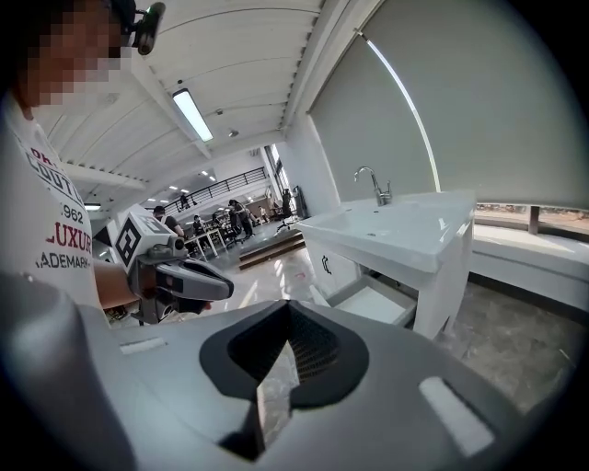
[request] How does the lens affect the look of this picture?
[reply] It is a wide fisheye view with curved lines and dark corners.
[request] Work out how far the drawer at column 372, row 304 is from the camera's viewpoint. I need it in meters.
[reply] 0.46 m
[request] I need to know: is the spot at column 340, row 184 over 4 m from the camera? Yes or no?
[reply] no
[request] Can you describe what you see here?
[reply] A fisheye view past a gripper shows a white sink with a faucet and an open drawer below it, a person in a printed white T-shirt holding a device on the left, and a large room with people and tables in the background.
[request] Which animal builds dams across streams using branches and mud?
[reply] The beaver
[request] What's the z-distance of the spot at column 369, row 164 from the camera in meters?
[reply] 1.62 m
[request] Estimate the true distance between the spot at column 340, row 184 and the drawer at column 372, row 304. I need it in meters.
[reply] 2.36 m
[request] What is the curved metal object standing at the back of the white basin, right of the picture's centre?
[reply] A faucet
